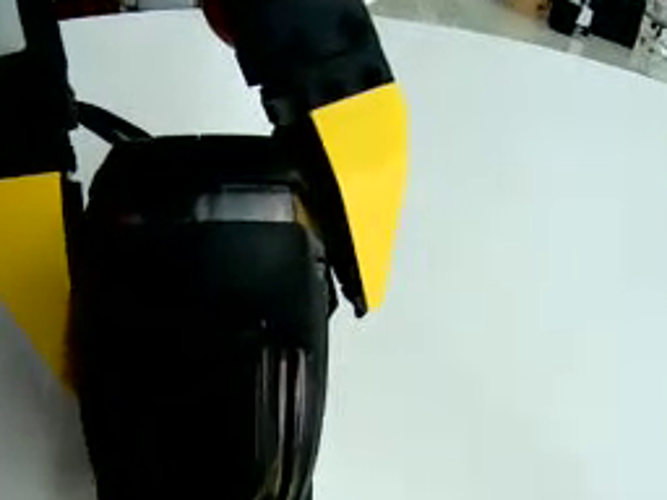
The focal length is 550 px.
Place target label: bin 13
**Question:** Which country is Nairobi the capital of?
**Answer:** Kenya

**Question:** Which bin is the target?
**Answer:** The target is bin 13.

**Question:** So is the spot at pixel (321, 141) further from the camera than 53 millimeters, would you say? (yes/no)
**Answer:** yes

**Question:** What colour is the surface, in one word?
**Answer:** White

**Question:** checking depth order, the point seen at (204, 363) or the spot at pixel (603, 332) nearer the camera?
**Answer:** point seen at (204, 363)

**Question:** Which sits further from the lens, the spot at pixel (126, 24) or the spot at pixel (556, 459)?
**Answer:** spot at pixel (126, 24)

**Question:** Need the farther of the spot at pixel (592, 1) and the spot at pixel (313, 37) from the camera.
**Answer:** spot at pixel (592, 1)

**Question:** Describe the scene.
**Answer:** A gripper with black and yellow fingers is positioned around a dark, bulky object with rounded edges. They are above a plain white surface, with some blurry items visible beyond its far edge.

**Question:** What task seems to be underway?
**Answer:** Gripping a dark object

